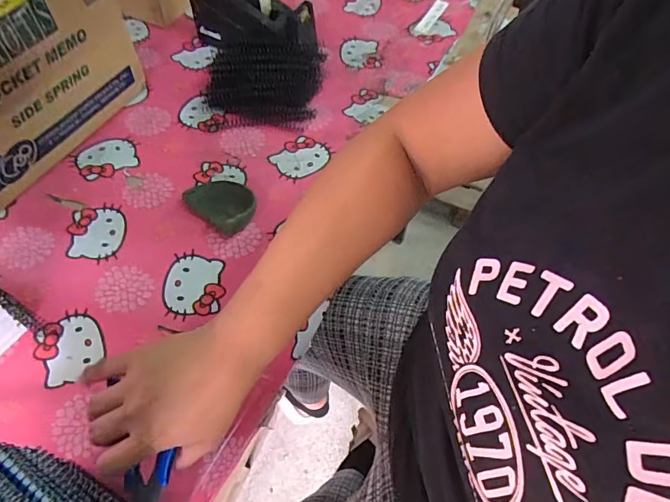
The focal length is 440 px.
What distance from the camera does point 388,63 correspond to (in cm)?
77.8

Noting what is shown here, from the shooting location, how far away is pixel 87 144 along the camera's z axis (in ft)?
2.046

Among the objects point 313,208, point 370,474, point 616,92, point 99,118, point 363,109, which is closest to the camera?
point 616,92

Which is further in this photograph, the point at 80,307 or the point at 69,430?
the point at 80,307

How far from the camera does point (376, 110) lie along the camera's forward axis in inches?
27.88

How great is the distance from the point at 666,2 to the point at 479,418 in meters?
0.211

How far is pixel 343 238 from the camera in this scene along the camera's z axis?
0.345 metres

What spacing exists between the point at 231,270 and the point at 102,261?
0.157 meters

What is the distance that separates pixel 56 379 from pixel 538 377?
47.3cm

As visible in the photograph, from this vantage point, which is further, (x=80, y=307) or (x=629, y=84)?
(x=80, y=307)

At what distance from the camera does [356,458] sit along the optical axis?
2.662 feet

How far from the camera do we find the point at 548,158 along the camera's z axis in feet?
0.797

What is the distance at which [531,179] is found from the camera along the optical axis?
252mm

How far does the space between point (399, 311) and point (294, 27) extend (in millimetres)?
465

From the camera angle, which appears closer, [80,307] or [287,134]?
[80,307]

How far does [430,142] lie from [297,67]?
424 millimetres

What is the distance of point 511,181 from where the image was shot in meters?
0.267

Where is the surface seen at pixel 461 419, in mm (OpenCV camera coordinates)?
(73, 98, 250)

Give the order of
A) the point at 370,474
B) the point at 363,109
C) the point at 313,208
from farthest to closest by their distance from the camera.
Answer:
1. the point at 363,109
2. the point at 370,474
3. the point at 313,208

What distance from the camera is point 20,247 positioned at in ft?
1.782

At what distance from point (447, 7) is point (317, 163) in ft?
1.562

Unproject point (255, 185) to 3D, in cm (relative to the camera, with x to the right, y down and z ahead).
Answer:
(-10.9, -8.9, 60.3)

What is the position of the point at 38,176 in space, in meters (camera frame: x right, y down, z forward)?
(-0.393, -0.098, 0.585)
